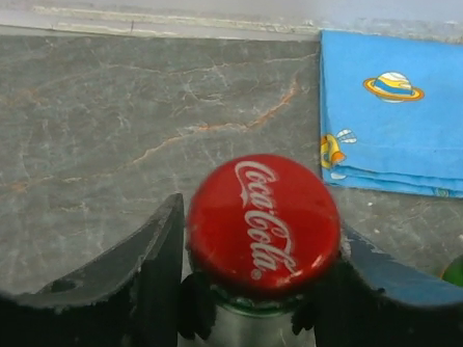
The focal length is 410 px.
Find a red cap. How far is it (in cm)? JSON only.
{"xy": [264, 224], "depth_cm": 6.6}
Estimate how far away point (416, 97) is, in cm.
39.6
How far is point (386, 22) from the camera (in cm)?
43.1
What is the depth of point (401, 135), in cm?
37.1
